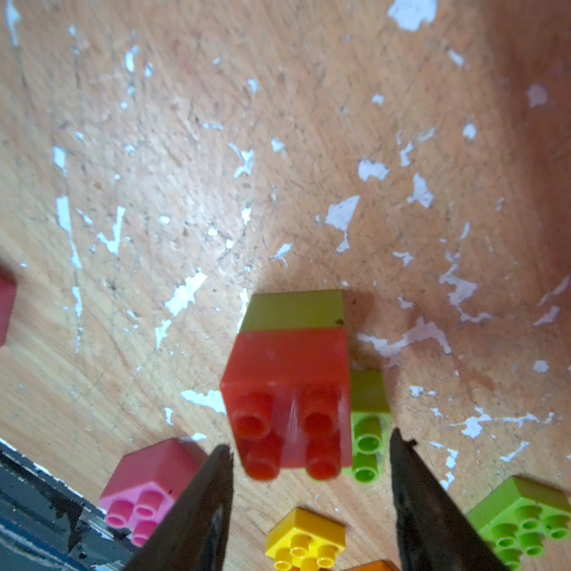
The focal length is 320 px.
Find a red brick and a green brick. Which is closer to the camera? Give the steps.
Red brick: at (290, 396), depth ≈ 7.7 cm
Green brick: at (295, 309), depth ≈ 10.0 cm
Compare the depths: 7.7 < 10.0
Answer: red brick
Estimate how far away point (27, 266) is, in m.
0.11
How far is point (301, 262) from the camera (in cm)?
10.4
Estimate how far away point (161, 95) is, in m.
0.08
